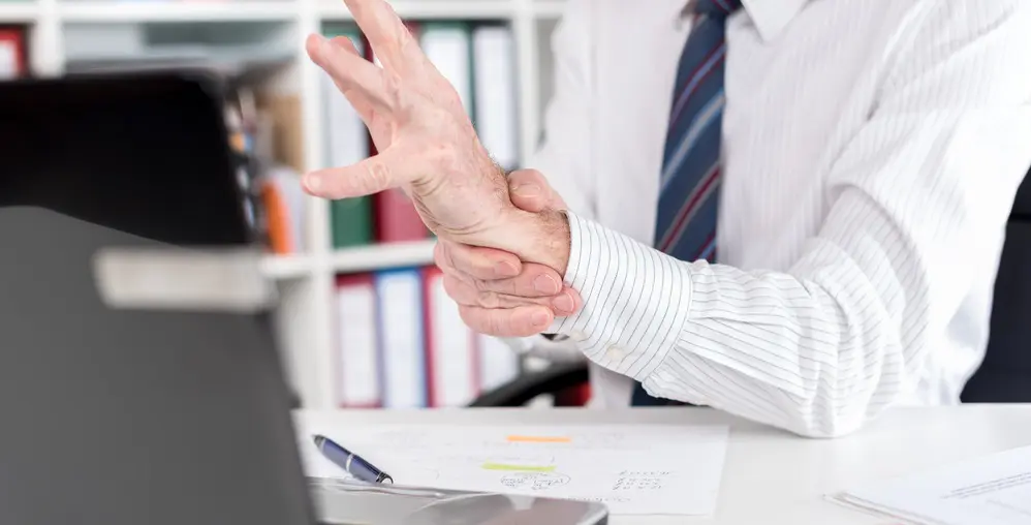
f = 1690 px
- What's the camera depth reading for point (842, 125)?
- 52.1 inches
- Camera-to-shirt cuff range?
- 45.0 inches
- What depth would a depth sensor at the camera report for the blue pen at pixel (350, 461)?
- 42.8 inches
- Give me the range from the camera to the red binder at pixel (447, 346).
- 88.5 inches
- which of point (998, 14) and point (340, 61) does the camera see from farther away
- point (998, 14)
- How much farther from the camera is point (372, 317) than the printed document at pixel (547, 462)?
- 43.9 inches
